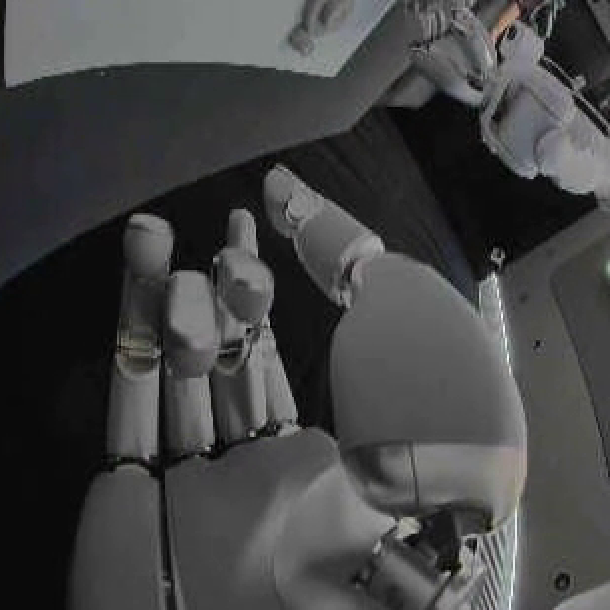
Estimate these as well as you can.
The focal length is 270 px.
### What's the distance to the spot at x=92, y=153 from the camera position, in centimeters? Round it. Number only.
15

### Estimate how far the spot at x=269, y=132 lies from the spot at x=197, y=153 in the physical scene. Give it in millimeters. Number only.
145

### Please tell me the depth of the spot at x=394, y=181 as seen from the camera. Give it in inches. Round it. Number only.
86

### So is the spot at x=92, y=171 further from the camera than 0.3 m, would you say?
No

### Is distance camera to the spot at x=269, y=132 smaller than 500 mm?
Yes

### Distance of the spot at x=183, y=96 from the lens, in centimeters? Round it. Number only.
18

